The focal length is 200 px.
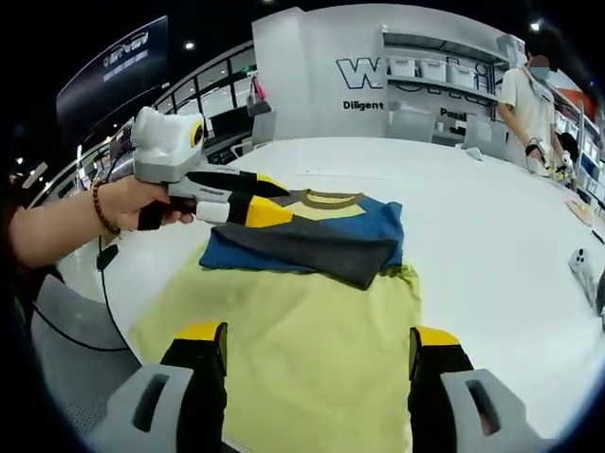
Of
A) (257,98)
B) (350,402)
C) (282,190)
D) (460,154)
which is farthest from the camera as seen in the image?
(257,98)

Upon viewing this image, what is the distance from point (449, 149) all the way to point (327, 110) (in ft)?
6.828

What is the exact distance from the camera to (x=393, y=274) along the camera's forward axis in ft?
0.738

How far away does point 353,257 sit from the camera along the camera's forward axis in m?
0.253

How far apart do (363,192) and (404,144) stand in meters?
0.604

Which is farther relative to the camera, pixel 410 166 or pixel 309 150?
pixel 309 150

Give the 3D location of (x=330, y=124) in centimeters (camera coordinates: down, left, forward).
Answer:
(-141.5, -36.7, 250.3)

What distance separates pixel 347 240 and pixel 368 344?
0.150 m

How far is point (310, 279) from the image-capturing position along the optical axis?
0.800ft

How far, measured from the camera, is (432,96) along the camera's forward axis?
1.730m

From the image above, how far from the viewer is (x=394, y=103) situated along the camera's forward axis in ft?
5.929

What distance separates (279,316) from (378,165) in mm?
532

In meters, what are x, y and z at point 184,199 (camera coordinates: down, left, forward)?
(-0.029, 0.120, 0.177)

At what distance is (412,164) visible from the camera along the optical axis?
1.838 feet

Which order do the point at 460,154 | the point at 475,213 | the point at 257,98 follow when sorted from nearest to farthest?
the point at 475,213 < the point at 460,154 < the point at 257,98

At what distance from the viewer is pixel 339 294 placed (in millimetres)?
218

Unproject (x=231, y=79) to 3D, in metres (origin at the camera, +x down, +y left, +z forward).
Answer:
(-2.908, 1.429, 2.978)

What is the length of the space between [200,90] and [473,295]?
5.061 meters

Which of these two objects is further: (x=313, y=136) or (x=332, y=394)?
(x=313, y=136)

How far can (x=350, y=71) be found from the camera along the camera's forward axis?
1.985 meters

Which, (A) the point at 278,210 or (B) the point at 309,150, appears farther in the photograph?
(B) the point at 309,150

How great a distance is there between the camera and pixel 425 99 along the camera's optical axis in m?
1.799

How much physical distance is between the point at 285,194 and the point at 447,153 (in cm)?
84.6
